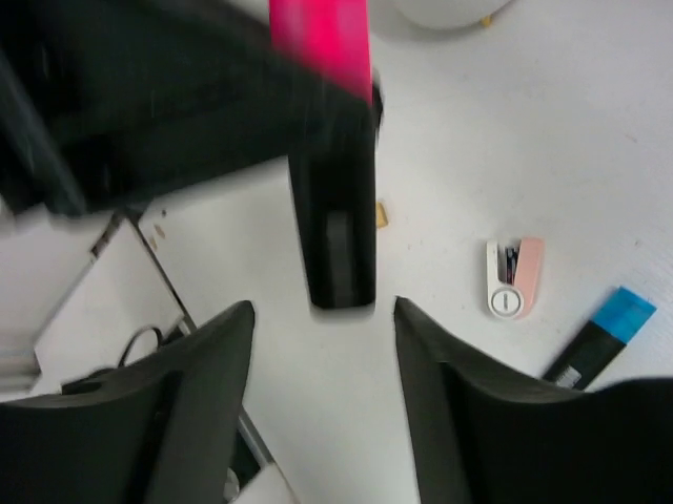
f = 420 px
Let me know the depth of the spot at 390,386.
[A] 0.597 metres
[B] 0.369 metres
B
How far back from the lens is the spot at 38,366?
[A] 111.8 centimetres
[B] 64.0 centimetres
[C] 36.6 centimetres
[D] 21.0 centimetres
B
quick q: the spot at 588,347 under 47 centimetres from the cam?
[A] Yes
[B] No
A
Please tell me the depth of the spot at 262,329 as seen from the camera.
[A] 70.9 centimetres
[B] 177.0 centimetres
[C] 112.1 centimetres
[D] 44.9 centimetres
D
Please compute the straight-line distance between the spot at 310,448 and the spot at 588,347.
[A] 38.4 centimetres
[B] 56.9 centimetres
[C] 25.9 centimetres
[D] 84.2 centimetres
C
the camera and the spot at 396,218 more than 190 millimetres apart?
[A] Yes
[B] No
A
